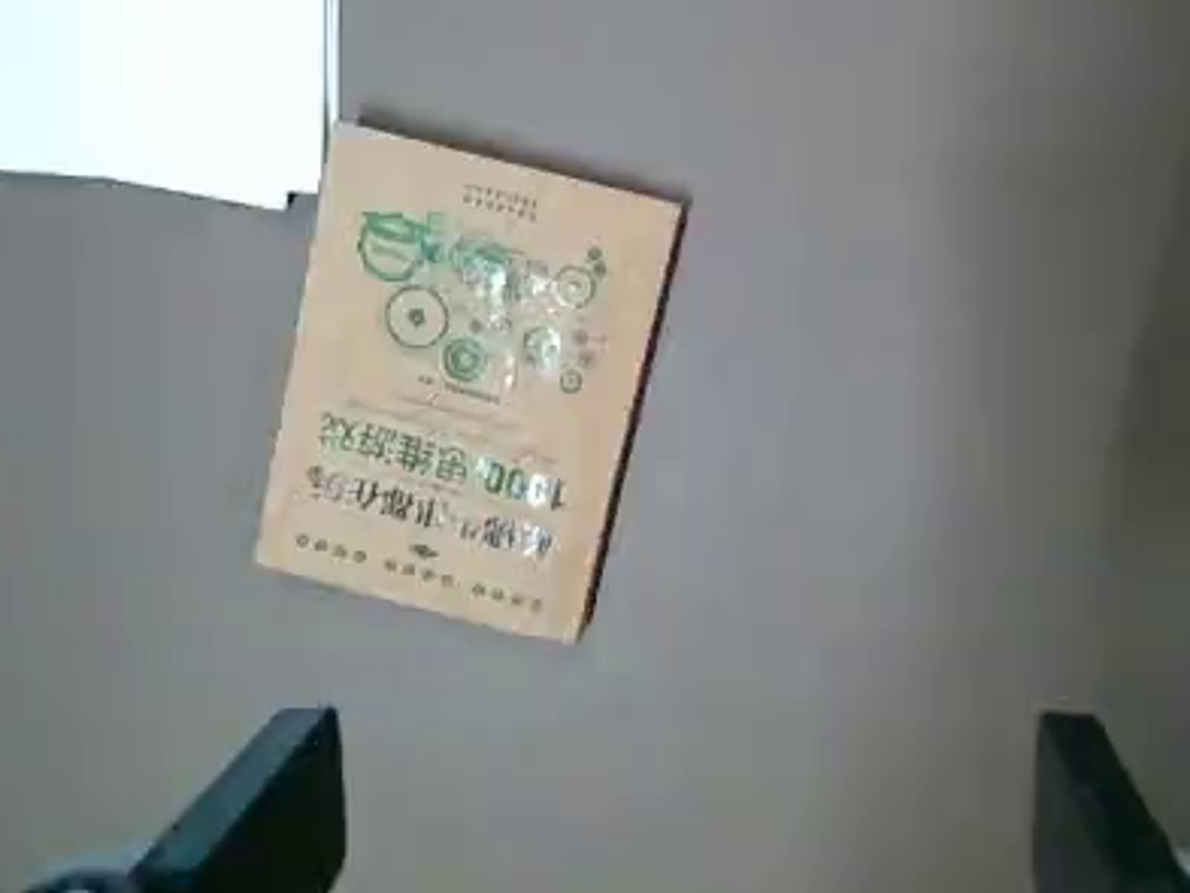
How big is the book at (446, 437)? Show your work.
Real size ~ 23.2 cm
Edge pixels: (408, 604), (510, 165)
Size in pixels = sqrt((510 - 408)**2 + (604 - 165)**2) = 451 px
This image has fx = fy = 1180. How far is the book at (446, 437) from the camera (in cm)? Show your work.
Depth = focal length * real size / size in pixels = 1180 * 23.2 / 451 = 60.7 cm
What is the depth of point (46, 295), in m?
0.59
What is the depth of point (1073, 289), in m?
0.57
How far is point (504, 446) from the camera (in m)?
0.58
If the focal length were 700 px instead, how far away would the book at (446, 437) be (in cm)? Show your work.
Depth = focal length * real size / size in pixels = 700 * 23.2 / 451 = 36.0 cm
